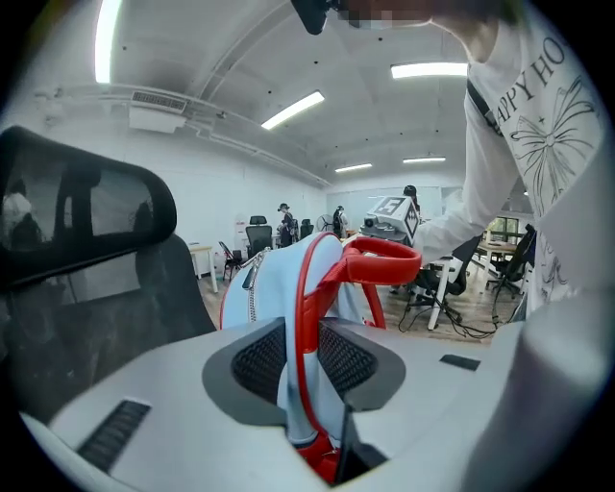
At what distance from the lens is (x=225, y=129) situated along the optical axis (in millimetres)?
2471

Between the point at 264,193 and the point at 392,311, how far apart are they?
393.8cm

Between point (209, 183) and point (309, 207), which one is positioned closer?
point (209, 183)

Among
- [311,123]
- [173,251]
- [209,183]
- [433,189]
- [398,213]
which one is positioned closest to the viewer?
[398,213]

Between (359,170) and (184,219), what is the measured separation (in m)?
6.056

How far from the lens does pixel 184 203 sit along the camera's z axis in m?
2.282

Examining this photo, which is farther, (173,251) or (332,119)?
(332,119)

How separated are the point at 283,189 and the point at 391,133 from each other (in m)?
3.790

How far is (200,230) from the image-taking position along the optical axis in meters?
2.605

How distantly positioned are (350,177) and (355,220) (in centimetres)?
185.4

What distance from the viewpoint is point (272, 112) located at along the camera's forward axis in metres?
2.607

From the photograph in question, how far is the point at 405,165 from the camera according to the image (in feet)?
14.012

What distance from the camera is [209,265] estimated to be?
113.20 inches

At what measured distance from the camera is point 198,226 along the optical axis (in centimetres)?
256.7

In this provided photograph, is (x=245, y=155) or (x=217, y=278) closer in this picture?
(x=217, y=278)

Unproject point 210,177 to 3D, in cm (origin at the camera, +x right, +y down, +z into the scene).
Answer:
(-202.5, -148.3, 264.6)

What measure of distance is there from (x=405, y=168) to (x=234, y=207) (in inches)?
226.89

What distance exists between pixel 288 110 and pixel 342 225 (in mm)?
3230

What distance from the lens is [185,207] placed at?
232.4 centimetres

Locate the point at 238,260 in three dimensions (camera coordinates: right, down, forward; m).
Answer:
(-1.215, 0.278, 2.531)

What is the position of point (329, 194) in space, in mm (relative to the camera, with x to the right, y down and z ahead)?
(1092, -2316, 6287)

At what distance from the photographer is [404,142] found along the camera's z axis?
3.528m

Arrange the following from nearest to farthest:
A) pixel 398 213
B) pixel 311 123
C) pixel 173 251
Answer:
pixel 398 213 < pixel 173 251 < pixel 311 123
